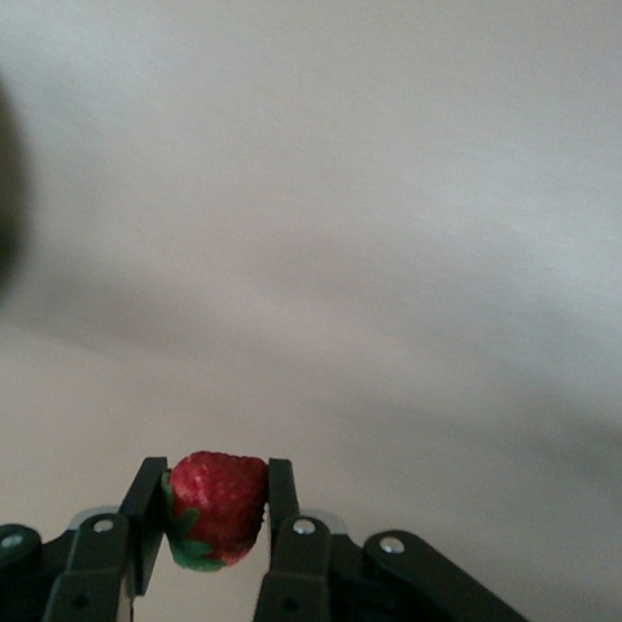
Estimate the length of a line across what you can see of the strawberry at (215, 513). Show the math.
True span ≈ 3.2 cm
Edges: (215, 452), (215, 570)
Span in pixels = 570 − 452 = 118 px
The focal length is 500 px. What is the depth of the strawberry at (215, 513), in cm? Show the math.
Distance = focal length × true span / span in pixels = 500 × 3.2 / 118 = 13.6 cm
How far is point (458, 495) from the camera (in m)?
0.30
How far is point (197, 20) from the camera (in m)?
0.23
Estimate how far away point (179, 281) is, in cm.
26.7
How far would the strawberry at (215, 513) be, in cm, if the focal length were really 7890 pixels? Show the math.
Distance = focal length × true span / span in pixels = 7890 × 3.2 / 118 = 214.0 cm
